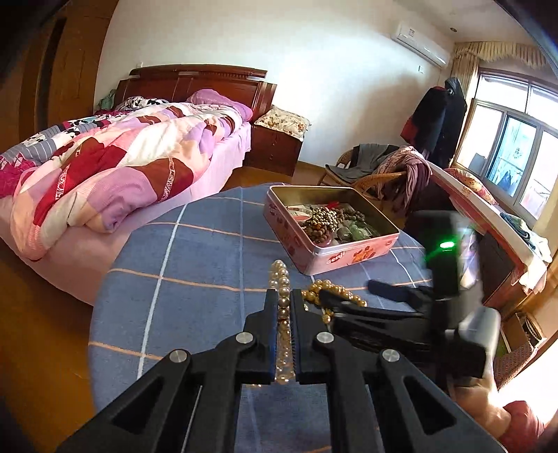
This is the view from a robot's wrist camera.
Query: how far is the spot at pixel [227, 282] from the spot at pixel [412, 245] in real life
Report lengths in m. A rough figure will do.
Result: Roughly 0.38 m in a straight line.
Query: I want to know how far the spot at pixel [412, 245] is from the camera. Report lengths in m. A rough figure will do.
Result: Estimated at 0.40 m.
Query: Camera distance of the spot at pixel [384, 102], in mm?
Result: That's 1969 mm.
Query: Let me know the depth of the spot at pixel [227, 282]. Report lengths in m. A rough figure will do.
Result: Roughly 0.23 m.
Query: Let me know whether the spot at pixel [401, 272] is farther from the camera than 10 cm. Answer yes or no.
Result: Yes
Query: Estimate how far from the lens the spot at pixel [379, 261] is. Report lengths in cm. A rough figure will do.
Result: That's 34 cm.
